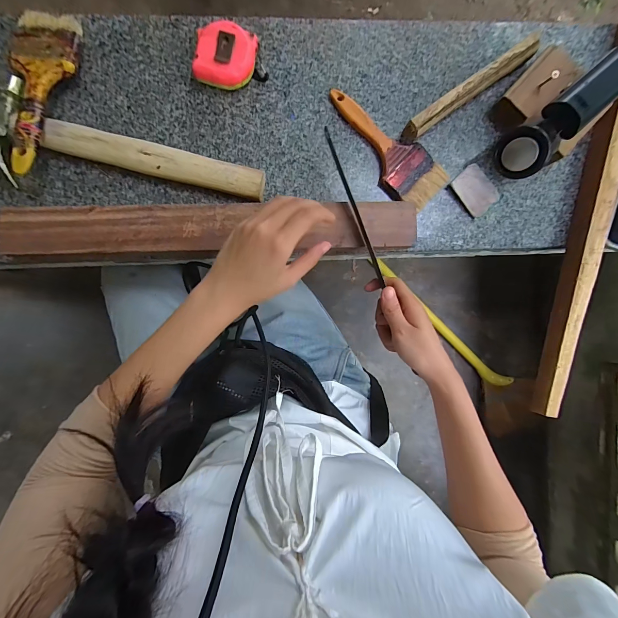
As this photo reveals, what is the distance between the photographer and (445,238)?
0.412 m

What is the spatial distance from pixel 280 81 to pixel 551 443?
134.7 cm

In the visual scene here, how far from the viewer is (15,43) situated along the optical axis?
0.358 metres

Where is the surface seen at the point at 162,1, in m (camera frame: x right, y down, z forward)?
(-0.656, -1.374, 1.354)

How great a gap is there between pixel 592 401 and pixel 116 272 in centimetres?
131.0

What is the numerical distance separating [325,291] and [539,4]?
70.70 inches

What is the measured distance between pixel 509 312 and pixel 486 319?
100 millimetres

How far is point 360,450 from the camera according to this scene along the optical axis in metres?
0.327

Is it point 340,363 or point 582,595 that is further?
point 340,363

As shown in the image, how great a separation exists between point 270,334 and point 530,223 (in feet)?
1.285

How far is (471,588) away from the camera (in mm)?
152

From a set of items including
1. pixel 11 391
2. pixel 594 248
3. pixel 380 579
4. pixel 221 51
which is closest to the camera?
pixel 380 579

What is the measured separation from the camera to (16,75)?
0.352 metres

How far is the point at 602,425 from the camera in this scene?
92.2cm

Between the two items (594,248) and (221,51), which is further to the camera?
(594,248)

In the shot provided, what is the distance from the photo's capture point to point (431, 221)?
0.409 meters

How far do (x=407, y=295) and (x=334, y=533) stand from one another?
0.245 m

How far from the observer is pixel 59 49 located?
0.350 metres

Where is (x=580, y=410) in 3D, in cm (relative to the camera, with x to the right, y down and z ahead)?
(86.8, 32.6, 96.9)

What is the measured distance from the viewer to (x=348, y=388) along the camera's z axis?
40.9cm

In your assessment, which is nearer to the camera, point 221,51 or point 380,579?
point 380,579

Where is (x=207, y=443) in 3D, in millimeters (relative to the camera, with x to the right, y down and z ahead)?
(-113, 150, 337)

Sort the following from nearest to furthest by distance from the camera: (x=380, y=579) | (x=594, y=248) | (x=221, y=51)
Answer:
1. (x=380, y=579)
2. (x=221, y=51)
3. (x=594, y=248)
